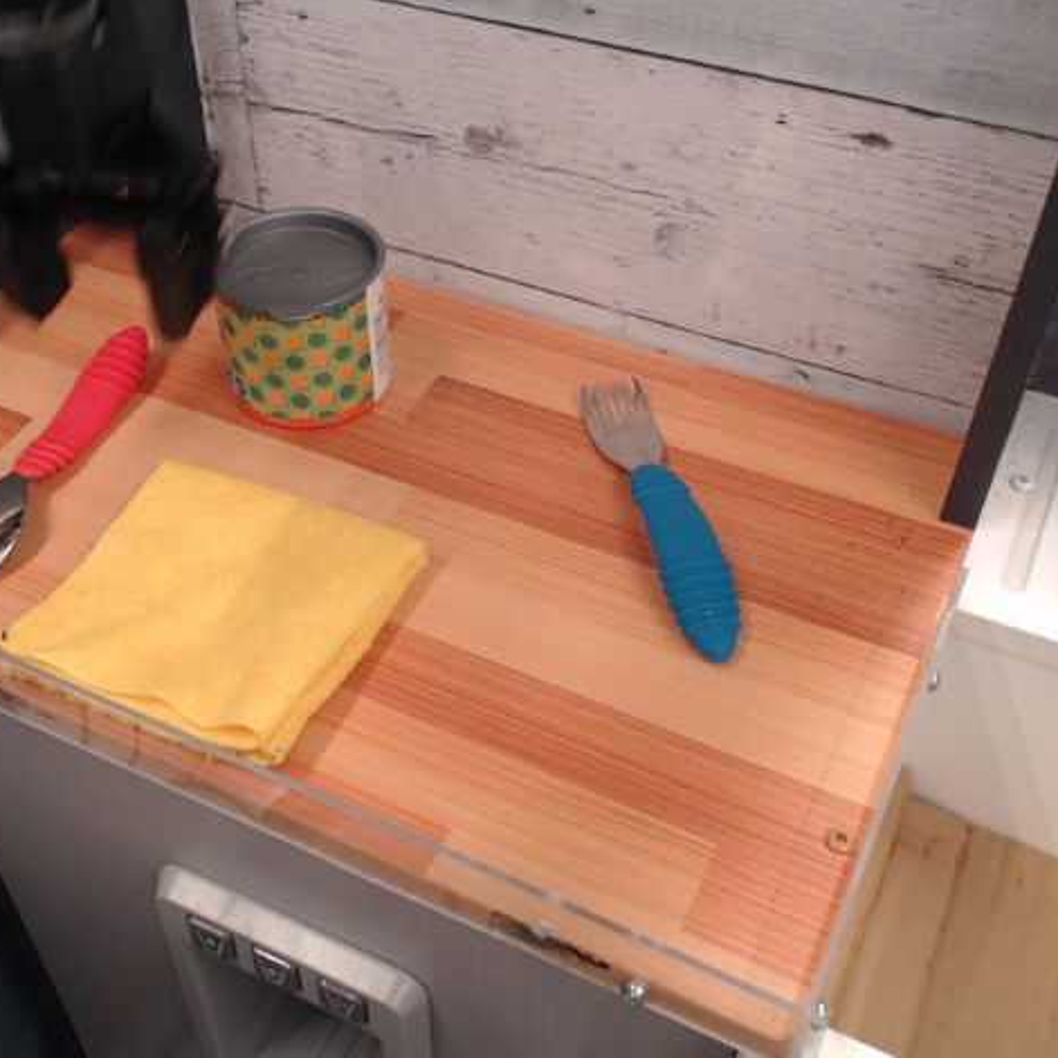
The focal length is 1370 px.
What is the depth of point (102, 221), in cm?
43.7
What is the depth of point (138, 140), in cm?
42.4
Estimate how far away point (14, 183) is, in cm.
44.4
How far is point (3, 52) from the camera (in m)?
0.379
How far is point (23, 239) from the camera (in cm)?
45.9
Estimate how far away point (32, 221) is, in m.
0.461
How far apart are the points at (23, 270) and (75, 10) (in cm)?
10.1
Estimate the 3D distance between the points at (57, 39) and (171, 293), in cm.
8.7
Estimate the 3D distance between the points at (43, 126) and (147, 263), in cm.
5.1
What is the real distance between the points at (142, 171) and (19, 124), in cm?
3.9
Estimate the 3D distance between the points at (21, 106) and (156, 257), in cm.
5.8
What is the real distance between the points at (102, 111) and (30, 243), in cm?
6.7
